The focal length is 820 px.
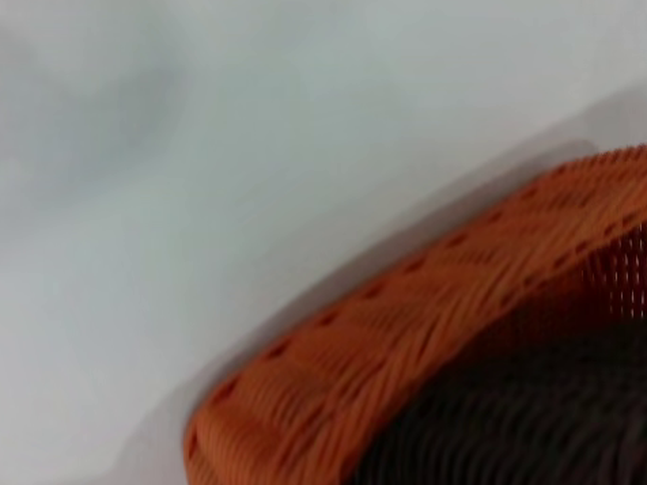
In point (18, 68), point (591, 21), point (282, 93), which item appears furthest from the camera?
point (591, 21)

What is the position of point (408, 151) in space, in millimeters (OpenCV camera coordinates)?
(35, -37, 333)

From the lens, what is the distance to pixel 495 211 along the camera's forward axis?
35.5cm

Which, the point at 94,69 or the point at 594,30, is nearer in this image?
the point at 94,69

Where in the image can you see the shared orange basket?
[423,324]

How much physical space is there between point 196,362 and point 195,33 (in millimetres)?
115

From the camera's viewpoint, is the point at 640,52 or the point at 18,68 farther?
the point at 640,52

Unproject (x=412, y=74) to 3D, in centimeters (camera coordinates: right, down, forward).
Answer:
(3.5, -6.6, 32.2)

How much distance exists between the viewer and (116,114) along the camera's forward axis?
0.25 m

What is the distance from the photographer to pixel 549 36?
1.208 feet

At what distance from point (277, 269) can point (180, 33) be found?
0.315 ft

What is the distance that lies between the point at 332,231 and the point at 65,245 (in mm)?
107

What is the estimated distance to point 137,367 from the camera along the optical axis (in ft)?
0.92

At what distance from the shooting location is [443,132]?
1.125ft

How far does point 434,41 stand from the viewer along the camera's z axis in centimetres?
32.4

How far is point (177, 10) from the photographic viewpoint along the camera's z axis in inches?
9.89

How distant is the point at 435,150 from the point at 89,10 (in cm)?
16.0

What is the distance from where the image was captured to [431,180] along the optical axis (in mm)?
347
